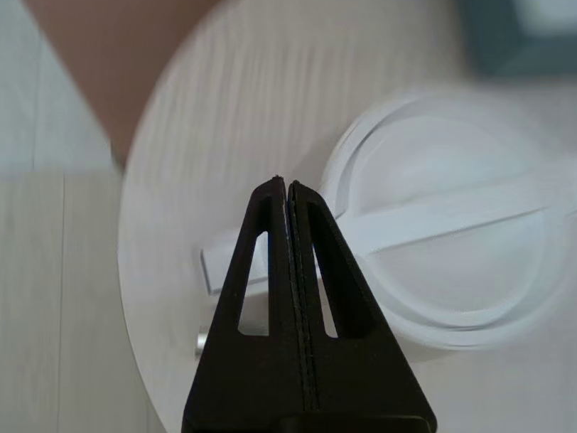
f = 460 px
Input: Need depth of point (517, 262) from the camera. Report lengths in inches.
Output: About 8.8 in.
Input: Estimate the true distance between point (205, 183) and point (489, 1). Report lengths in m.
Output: I'd say 0.299 m.
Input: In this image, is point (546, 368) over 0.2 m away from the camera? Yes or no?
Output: Yes
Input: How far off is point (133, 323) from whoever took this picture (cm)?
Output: About 34.9 cm from the camera.
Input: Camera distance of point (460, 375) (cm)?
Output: It's roughly 40.0 cm from the lens.
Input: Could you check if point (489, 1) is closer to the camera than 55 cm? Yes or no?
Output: Yes
